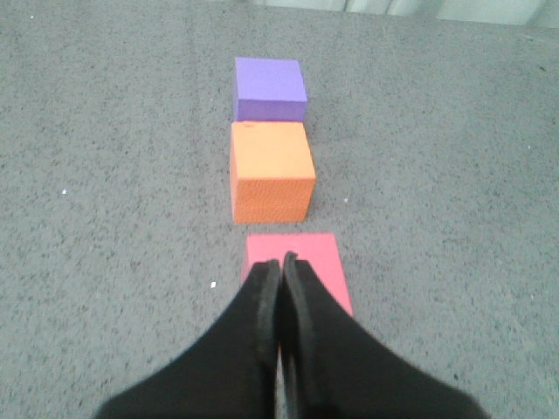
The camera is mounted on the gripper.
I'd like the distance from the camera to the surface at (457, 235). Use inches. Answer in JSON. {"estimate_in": 14.9}
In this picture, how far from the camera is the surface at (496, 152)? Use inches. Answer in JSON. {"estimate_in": 17.8}
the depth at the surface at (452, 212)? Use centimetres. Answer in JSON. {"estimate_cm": 39.2}
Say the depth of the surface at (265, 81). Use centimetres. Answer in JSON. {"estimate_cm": 37.6}
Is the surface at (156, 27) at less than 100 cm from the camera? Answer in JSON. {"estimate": true}
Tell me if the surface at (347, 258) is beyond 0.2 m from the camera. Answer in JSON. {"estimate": true}
